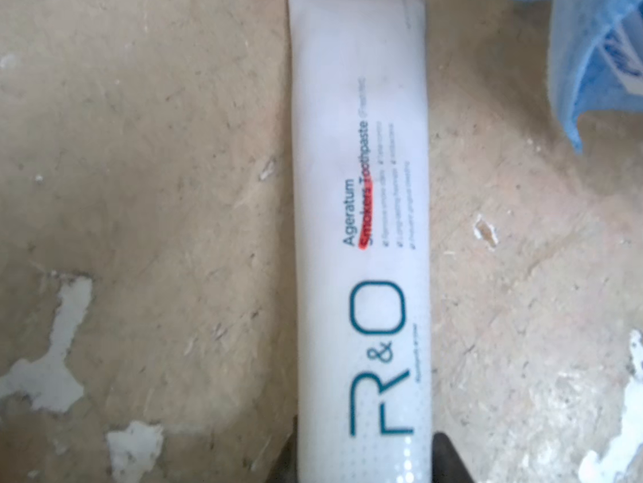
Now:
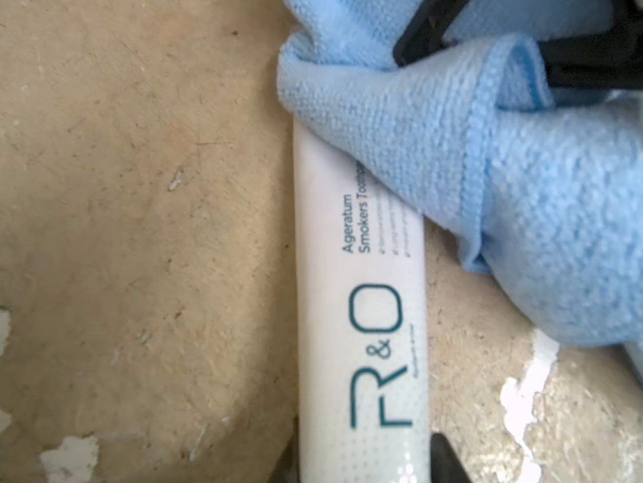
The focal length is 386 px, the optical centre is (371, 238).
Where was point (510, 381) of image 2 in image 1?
[592, 455]
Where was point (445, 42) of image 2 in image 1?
moved
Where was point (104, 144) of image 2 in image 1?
[200, 119]
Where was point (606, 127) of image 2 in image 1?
moved
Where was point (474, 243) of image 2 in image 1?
moved
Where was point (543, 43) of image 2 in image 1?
moved
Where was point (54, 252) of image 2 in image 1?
[140, 226]
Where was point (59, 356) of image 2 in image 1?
[135, 336]
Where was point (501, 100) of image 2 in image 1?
moved
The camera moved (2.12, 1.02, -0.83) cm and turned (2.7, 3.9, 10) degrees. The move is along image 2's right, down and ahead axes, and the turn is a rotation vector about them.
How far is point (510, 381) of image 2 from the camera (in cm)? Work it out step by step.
Same point in image 1: (592, 455)
Lens distortion: small, but non-square pixels can throw off triangulation
Estimated depth ~ 11.8 cm
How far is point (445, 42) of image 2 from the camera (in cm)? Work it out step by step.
Same point in image 1: it moved, so can't triangulate
Estimated depth ~ 11.7 cm
